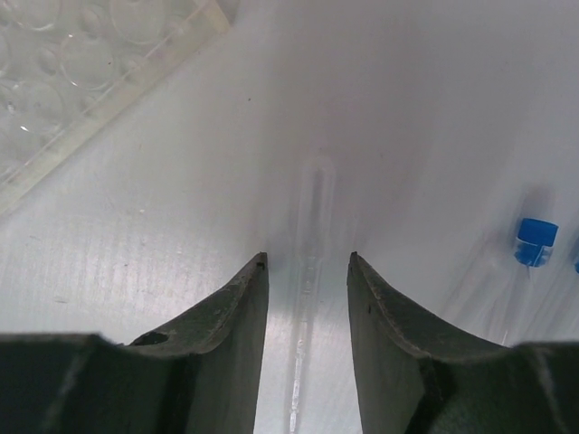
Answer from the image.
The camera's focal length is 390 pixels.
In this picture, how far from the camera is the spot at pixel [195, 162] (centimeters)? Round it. ~14 cm
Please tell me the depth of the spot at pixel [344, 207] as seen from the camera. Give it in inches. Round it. ~6 in
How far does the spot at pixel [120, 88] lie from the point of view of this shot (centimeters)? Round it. ~14 cm
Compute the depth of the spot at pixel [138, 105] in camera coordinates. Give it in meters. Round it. ~0.14 m
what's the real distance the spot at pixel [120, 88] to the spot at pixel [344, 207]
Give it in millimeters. ~90 mm
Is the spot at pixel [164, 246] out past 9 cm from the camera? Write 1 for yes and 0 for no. 1
